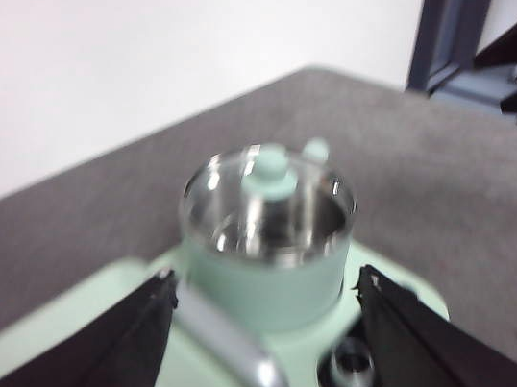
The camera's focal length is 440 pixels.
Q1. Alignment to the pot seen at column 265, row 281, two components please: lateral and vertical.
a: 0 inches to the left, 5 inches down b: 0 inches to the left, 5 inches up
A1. a

